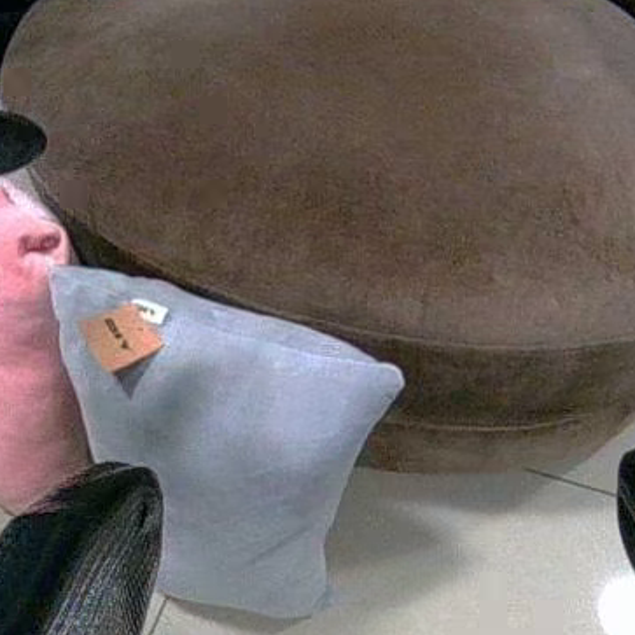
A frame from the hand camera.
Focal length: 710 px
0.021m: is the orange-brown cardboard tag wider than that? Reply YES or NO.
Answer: YES
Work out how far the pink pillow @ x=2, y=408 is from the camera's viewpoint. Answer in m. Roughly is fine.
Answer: About 0.71m.
